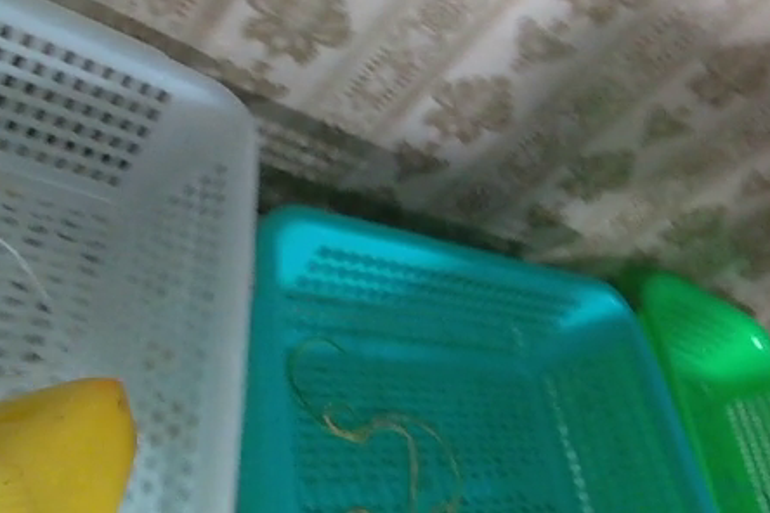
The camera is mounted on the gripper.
side offset from the jaws to the white basket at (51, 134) ... left: 238 millimetres
end effector to the white basket axial ... 288 millimetres
